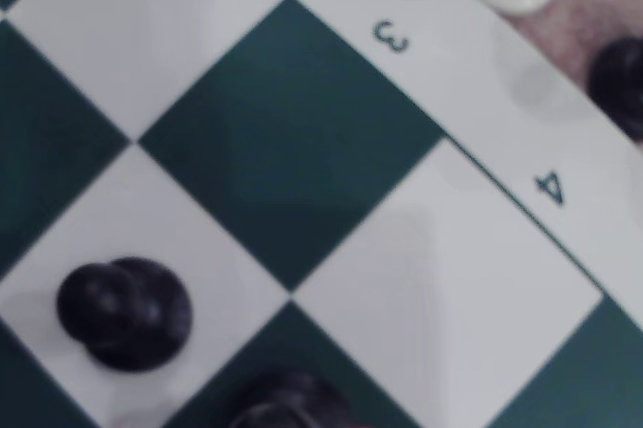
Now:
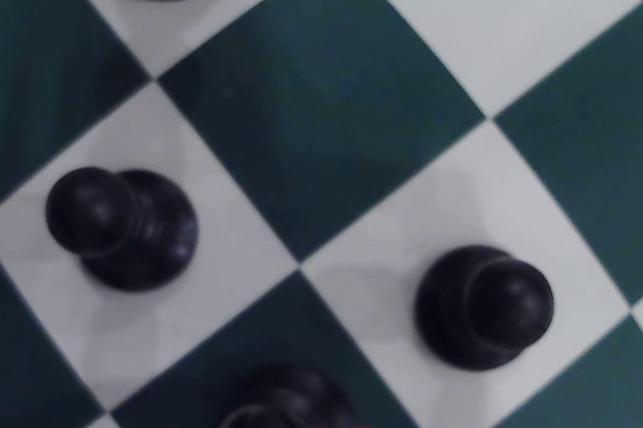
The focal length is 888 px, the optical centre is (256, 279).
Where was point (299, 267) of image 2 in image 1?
out of view
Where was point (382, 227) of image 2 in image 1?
[49, 254]
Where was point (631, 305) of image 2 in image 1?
[291, 290]
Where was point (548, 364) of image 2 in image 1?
[213, 356]
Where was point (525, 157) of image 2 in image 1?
[169, 170]
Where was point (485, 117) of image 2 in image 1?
[131, 141]
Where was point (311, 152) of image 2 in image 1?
out of view
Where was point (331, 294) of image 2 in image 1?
[14, 318]
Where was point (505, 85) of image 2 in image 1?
[148, 107]
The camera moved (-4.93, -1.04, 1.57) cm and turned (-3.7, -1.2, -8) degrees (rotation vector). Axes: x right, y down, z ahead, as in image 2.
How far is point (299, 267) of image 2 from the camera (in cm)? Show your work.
In image 1: out of view, so can't triangulate
Depth: about 13.2 cm
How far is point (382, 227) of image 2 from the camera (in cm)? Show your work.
In image 1: (49, 254)
Lens distortion: small
Without the rotation = (49, 254) rotated by (3.7, 1.2, 8) degrees = (77, 170)
Parallax in x = 77 - 382 = -305 px
Pixels from centre = 77 - 256 = -179 px
Depth = (focal length * move right - pixels from centre * move ahead) / parallax = (888 * (-4.93) - (-179) * 1.57) / (-305) = (-4377.84 - (-281.03)) / (-305) = -4096.81 / (-305) = 13.4 cm
